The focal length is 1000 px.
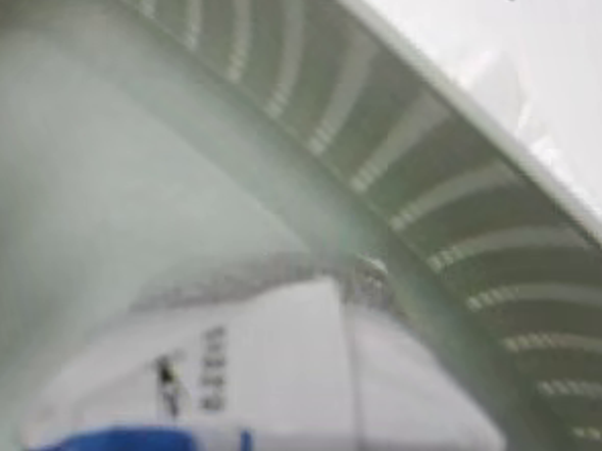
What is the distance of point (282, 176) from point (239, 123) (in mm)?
17

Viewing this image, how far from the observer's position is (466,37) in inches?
9.18

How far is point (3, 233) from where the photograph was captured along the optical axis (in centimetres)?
24.3

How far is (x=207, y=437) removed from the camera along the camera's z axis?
74 mm

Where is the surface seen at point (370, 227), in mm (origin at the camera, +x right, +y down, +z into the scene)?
(17, 1, 242)

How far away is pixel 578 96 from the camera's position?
232 millimetres

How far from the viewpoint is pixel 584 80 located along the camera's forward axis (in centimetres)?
23.2

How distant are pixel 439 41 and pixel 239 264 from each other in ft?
0.228

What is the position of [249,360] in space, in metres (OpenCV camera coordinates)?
(-0.004, 0.011, 0.084)

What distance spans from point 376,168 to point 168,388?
0.159m

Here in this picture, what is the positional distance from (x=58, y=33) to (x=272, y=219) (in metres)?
0.069

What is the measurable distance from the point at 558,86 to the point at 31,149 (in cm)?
12.5

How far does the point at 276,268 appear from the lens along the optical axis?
240 mm

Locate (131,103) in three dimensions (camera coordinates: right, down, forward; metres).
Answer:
(-0.041, -0.030, 0.243)

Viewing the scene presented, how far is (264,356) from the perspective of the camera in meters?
0.085

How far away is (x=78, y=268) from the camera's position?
0.242 m

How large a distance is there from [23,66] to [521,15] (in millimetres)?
118

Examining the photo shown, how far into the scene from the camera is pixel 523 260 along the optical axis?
0.223m
